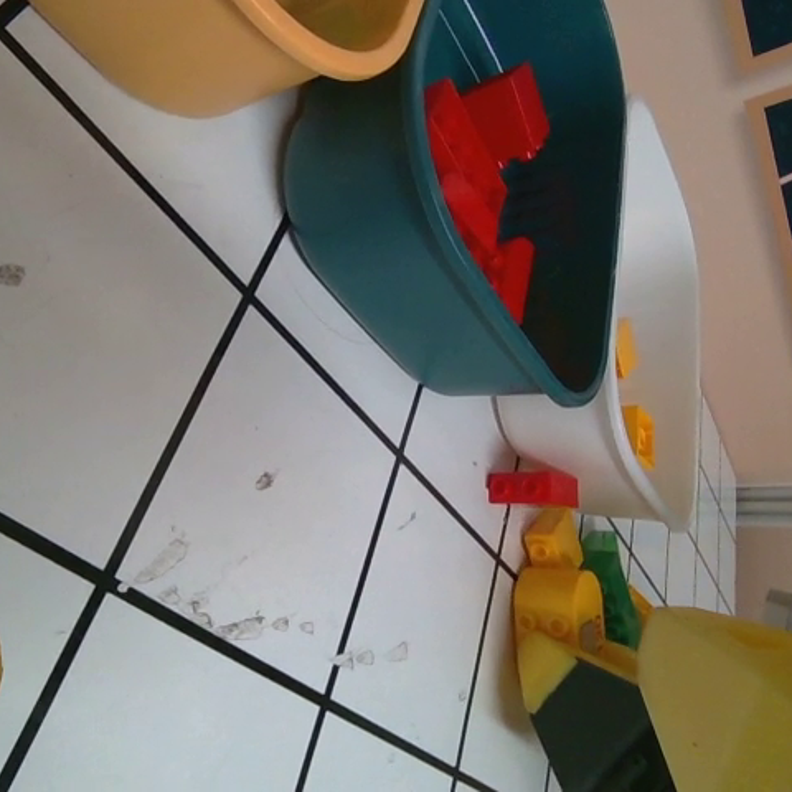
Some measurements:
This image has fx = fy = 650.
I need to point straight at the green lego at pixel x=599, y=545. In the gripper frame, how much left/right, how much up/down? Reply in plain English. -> Go 17.7 cm to the right and 18.7 cm down.
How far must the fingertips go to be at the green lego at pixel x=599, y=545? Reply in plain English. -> 36.0 cm from the fingertips.
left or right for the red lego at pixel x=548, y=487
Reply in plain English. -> Hmm, right.
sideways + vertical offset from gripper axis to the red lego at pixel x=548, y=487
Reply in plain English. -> In the gripper frame, pointing the fingers straight at the red lego at pixel x=548, y=487 calls for a shift of 11.2 cm to the right and 10.4 cm down.
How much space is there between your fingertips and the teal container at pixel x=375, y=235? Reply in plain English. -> approx 14.1 cm
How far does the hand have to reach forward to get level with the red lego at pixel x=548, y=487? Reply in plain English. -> Roughly 19.3 cm ahead of the tips.
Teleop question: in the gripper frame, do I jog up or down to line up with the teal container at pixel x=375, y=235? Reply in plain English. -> You'd move up.
